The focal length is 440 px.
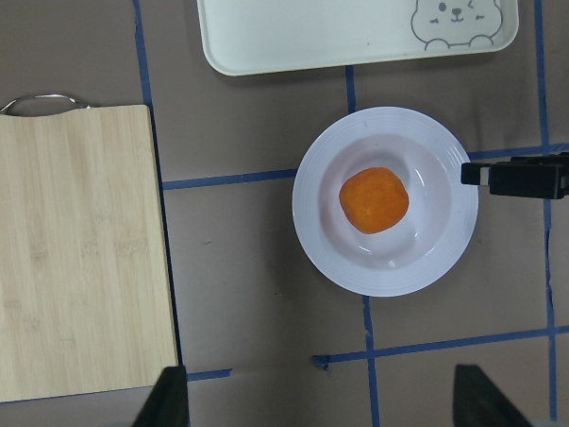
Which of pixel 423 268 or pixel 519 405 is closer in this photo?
pixel 423 268

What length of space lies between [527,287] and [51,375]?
603 millimetres

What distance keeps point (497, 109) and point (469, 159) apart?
0.071m

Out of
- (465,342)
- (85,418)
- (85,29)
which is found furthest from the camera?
(465,342)

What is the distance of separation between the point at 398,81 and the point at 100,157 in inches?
14.32

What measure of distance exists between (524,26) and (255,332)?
50.2cm

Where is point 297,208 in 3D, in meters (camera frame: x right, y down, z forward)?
(0.015, -0.006, 0.502)

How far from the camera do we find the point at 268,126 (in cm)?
52.4

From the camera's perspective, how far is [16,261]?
1.650 ft

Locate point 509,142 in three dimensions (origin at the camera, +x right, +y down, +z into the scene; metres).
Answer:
(0.282, -0.089, 0.551)

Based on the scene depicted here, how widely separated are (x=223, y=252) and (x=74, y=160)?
0.660ft

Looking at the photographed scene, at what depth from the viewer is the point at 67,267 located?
0.508 metres

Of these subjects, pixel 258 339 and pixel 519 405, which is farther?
pixel 519 405

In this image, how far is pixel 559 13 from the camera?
544 mm

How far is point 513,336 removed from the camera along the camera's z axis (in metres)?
0.572

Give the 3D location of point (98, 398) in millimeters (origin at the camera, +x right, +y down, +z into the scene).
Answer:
(-227, 226, 530)

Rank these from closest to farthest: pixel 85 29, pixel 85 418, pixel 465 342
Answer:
pixel 85 29 < pixel 85 418 < pixel 465 342

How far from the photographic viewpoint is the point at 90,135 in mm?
501

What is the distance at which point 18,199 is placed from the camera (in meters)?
0.499

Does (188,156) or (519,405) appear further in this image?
(519,405)

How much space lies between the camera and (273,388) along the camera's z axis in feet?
1.800

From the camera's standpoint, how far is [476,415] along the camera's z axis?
12.8 centimetres

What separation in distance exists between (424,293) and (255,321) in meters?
0.217
